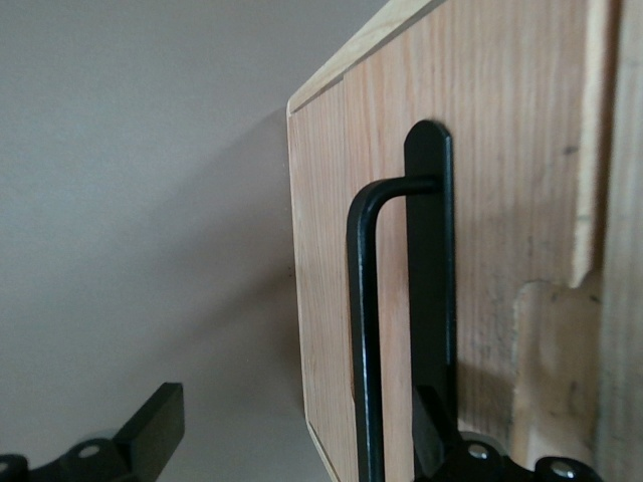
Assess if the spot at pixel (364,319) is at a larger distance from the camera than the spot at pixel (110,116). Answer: No
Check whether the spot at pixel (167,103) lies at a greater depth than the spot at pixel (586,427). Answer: Yes
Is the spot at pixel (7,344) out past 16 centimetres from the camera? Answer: Yes
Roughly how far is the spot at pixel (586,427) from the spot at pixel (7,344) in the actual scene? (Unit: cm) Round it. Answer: Approx. 40 centimetres
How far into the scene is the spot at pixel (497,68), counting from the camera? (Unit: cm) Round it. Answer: Approx. 11 centimetres
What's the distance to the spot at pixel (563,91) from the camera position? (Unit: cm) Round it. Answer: Approx. 10 centimetres
